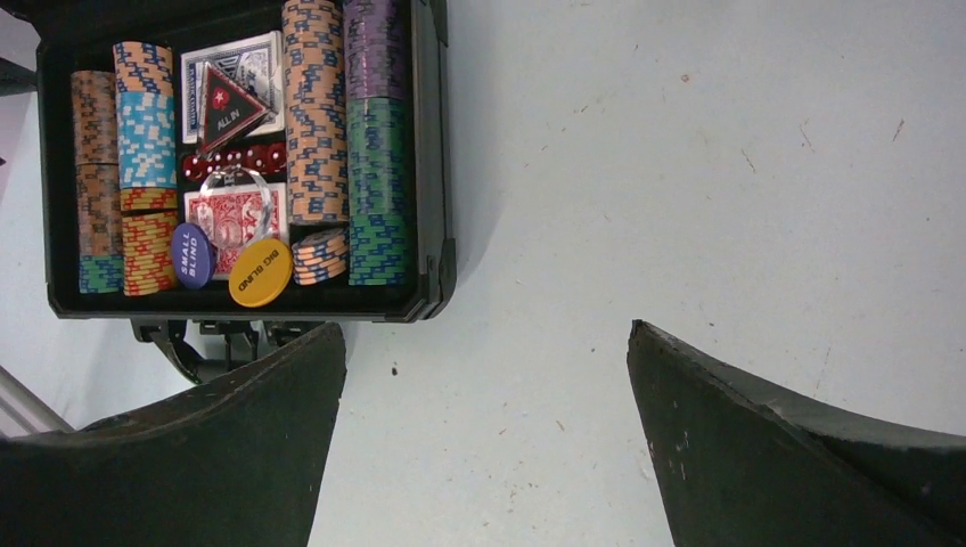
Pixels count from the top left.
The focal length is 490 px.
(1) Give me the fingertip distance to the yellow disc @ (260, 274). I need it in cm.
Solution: 22.3 cm
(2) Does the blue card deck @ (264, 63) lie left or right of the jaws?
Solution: Left
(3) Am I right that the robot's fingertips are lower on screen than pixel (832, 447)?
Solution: No
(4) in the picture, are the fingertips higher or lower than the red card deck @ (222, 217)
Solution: Lower
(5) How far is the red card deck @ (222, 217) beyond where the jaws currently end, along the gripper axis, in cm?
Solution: 16.2 cm
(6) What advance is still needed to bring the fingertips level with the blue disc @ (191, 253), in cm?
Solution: 14.4 cm
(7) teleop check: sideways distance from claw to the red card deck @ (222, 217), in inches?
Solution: Left by 7.2 in
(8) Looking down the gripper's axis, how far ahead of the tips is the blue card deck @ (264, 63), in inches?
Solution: 9.3 in
